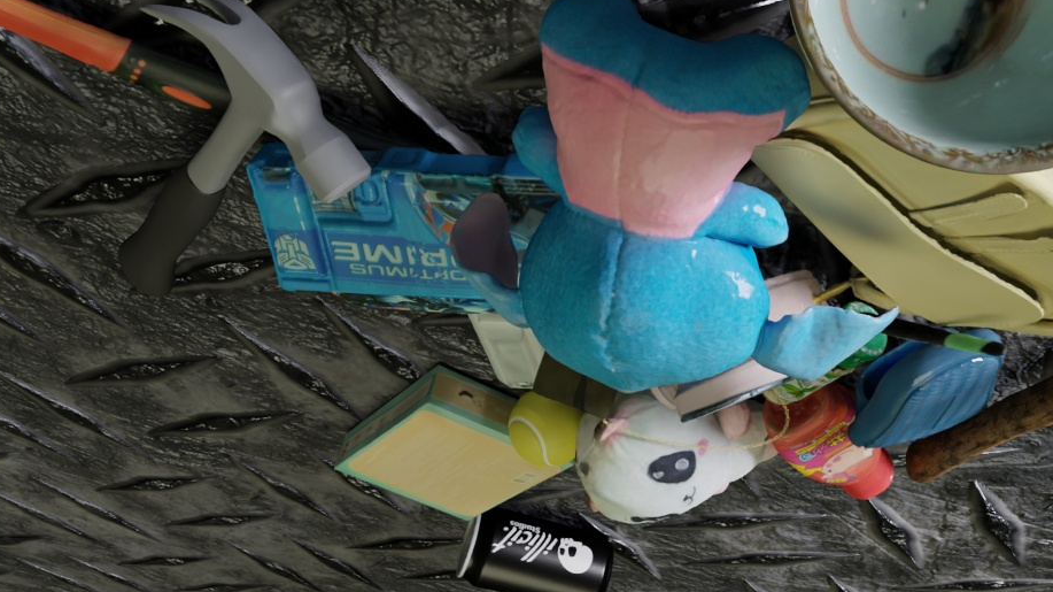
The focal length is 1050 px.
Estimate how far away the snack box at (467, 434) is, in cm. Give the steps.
Endpoints: (337, 469), (568, 465)
Physical size ≈ 20.4 cm
Size in pixels = √((568 − 337)² + (469 − 465)²) = 231 px
Depth = focal length × physical size ÷ size in pixels = 1050 × 20.4 ÷ 231 = 92.7 cm
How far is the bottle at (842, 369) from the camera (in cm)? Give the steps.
Endpoints: (872, 307), (780, 404)
Physical size ≈ 9.4 cm
Size in pixels = √((872 − 780)² + (404 − 307)²) = 134 px
Depth = focal length × physical size ÷ size in pixels = 1050 × 9.4 ÷ 134 = 73.7 cm
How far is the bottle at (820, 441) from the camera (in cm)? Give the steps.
Endpoints: (805, 396), (866, 499)
Physical size ≈ 9.4 cm
Size in pixels = √((866 − 805)² + (499 − 396)²) = 120 px
Depth = focal length × physical size ÷ size in pixels = 1050 × 9.4 ÷ 120 = 82.2 cm
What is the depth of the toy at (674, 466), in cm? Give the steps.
Endpoints: (580, 482), (763, 415)
Physical size ≈ 15.3 cm
Size in pixels = √((763 − 580)² + (482 − 415)²) = 195 px
Depth = focal length × physical size ÷ size in pixels = 1050 × 15.3 ÷ 195 = 82.4 cm
